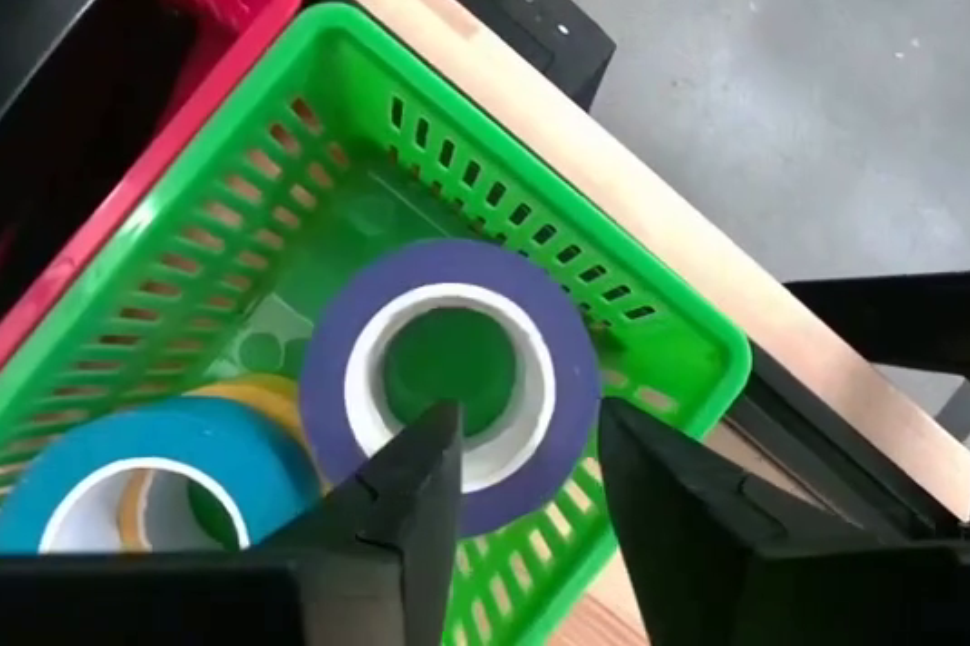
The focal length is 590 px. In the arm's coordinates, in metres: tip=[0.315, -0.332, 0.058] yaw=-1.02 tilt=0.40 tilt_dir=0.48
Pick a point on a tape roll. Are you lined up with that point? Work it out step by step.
Tape roll: pixel (445, 273)
Where the gripper would land: (533, 414)
Offset right in the picture ≈ -0.018 m
Offset up in the picture ≈ 0.028 m
Picture right, in the arm's axes = (cos(yaw), sin(yaw)) = (cos(-1.02), sin(-1.02)) = (0.523, -0.852)
Picture up, in the arm's axes = (-sin(yaw), cos(yaw)) = (0.852, 0.523)
Move = offset right · picture right + offset up · picture up = -0.018 · (0.523, -0.852) + 0.028 · (0.852, 0.523) = (0.014, 0.030) m
Target = tip + move = (0.315, -0.332) + (0.014, 0.030) = (0.329, -0.302) m
Distance to move = √(0.014² + 0.030²) = 0.033 m
Lined up (within 0.02 m)? 0.033 ≥ 0.02, so no
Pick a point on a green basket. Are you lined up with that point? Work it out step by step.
Green basket: pixel (345, 164)
Where the gripper would land: (533, 414)
Offset right in the picture ≈ -0.047 m
Offset up in the picture ≈ 0.062 m
Picture right, in the arm's axes = (cos(yaw), sin(yaw)) = (cos(-1.02), sin(-1.02)) = (0.523, -0.852)
Picture up, in the arm's axes = (-sin(yaw), cos(yaw)) = (0.852, 0.523)
Move = offset right · picture right + offset up · picture up = -0.047 · (0.523, -0.852) + 0.062 · (0.852, 0.523) = (0.028, 0.072) m
Target = tip + move = (0.315, -0.332) + (0.028, 0.072) = (0.343, -0.260) m
Distance to move = √(0.028² + 0.072²) = 0.077 m
Lined up (within 0.02 m)? 0.077 ≥ 0.02, so no
